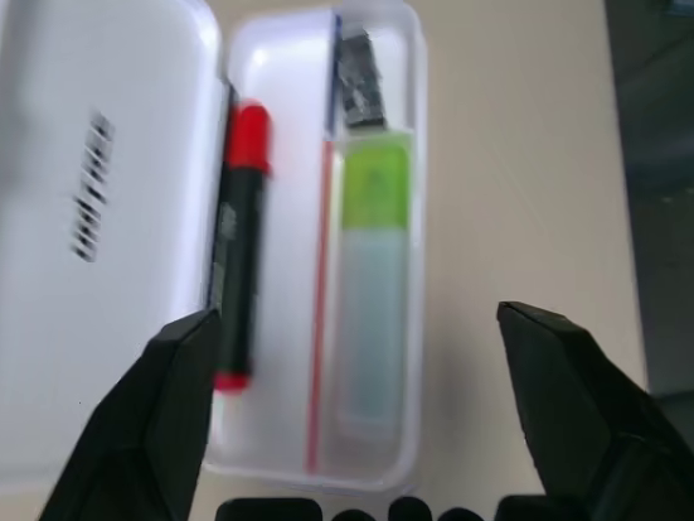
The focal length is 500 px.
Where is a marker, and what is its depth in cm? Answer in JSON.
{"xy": [237, 240], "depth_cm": 19.8}
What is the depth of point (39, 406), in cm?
14.9
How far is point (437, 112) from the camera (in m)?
0.21
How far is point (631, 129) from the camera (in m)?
0.35
